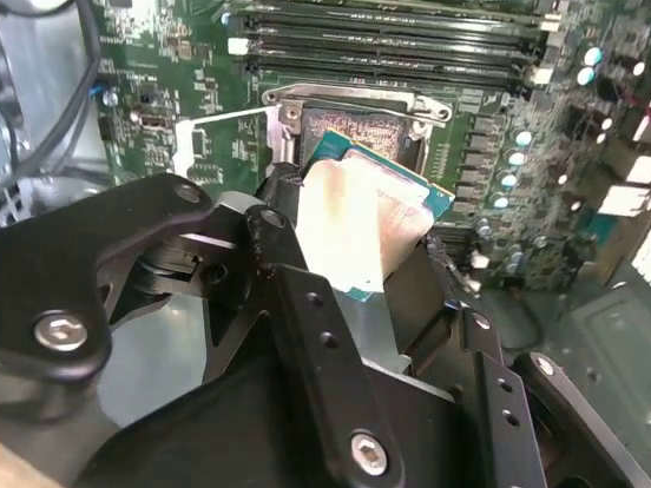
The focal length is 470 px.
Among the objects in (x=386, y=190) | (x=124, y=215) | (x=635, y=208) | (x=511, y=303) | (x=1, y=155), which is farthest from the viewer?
(x=511, y=303)

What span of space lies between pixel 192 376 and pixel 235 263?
16.2cm

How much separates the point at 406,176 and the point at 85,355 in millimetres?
103

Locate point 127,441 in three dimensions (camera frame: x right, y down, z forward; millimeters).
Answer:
(-24, 24, 56)

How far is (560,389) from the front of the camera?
104 millimetres

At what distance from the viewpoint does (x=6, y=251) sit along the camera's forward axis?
0.066 m

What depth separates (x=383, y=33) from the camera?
0.232 metres

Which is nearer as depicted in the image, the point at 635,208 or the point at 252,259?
the point at 252,259

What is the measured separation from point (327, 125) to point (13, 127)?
0.189 meters

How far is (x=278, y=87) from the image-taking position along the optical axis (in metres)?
0.249

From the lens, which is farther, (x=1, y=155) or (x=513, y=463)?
(x=1, y=155)

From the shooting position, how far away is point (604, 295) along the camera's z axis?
10.63 inches

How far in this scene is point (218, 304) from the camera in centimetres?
10.7

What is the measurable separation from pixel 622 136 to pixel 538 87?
0.211 ft

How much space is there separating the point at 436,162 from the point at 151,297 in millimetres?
210

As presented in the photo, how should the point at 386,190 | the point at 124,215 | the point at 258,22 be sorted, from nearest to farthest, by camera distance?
1. the point at 124,215
2. the point at 386,190
3. the point at 258,22

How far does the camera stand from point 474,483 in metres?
0.069

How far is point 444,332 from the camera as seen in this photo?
11.9 cm

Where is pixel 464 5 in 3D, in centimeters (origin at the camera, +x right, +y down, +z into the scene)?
(6.7, -11.5, 22.5)

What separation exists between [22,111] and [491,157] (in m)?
0.275

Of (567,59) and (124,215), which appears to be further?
(567,59)

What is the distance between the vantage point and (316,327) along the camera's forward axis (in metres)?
0.079

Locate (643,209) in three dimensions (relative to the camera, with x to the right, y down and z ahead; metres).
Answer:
(0.173, -0.019, 0.254)
